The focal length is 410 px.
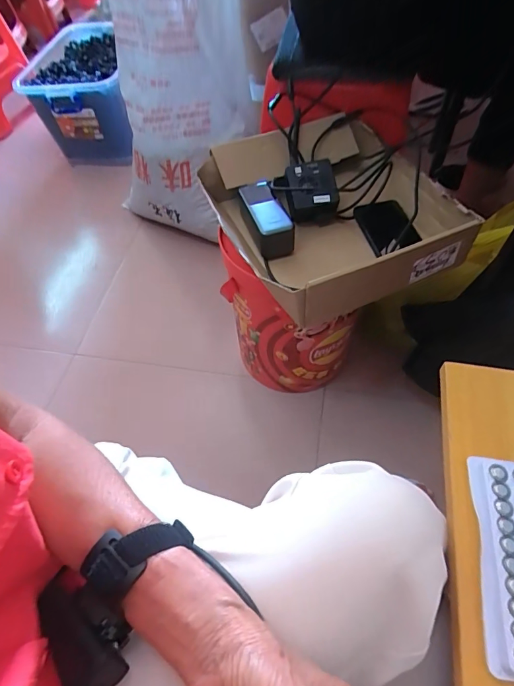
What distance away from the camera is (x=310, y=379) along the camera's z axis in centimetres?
85.5

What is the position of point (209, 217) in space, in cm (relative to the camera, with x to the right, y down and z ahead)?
(-11.9, -31.6, 104.5)

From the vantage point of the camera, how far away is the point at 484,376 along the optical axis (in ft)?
1.140

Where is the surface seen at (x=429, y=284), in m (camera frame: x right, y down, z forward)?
(0.328, -0.111, 0.787)

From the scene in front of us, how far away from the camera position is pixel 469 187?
1.053 m

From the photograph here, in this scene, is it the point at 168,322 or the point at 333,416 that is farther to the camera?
the point at 168,322

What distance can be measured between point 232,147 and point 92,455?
0.588m

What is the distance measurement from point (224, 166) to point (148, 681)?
73.3cm

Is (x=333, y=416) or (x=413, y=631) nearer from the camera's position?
(x=413, y=631)

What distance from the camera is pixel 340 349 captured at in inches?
32.16

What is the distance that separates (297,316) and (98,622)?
1.285 feet

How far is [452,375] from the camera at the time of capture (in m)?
0.349

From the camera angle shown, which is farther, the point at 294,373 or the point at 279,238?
the point at 294,373

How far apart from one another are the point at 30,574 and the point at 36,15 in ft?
6.660

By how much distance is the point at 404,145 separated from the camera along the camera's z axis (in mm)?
719

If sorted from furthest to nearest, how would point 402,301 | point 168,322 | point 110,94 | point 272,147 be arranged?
point 168,322 → point 110,94 → point 402,301 → point 272,147

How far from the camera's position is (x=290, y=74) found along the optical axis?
74.9 cm

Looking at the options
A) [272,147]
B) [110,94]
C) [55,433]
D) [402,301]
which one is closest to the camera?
[55,433]

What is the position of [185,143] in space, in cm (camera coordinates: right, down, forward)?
(-16.5, -46.5, 96.3)

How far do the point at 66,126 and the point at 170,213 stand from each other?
0.433 meters

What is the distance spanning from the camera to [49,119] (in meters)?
1.174

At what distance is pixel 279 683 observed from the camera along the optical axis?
7.94 inches

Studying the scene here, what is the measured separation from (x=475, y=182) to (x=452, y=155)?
0.343m
